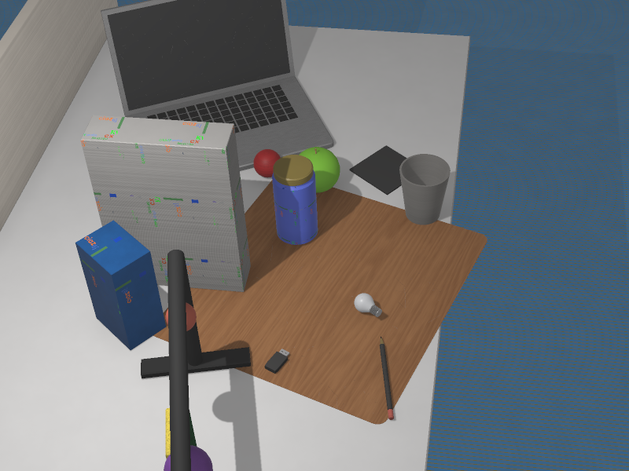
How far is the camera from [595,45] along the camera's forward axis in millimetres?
3181

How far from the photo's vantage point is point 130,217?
5.023 ft

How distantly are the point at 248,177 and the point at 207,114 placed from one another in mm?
192

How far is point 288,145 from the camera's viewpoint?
1852 mm

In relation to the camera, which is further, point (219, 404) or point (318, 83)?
point (318, 83)

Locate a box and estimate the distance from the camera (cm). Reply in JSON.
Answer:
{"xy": [122, 284], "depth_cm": 144.5}

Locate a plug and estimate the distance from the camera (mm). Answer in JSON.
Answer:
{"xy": [277, 361], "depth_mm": 1499}

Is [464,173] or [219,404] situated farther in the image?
[464,173]

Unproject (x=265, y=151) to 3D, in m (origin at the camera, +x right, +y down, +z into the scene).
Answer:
(-0.085, -0.146, 1.781)

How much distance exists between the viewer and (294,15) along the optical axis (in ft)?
11.053

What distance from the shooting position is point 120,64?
6.172 feet

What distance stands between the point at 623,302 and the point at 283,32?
106.3 centimetres

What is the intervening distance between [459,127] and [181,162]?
0.648 m

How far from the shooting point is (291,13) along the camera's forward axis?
337.6 centimetres

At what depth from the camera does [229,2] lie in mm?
1890

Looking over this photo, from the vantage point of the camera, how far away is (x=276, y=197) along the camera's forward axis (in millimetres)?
1623

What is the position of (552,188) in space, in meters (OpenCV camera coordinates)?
(0.630, -0.126, 2.713)

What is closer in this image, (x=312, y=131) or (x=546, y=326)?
(x=312, y=131)

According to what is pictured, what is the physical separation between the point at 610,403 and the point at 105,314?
1191mm
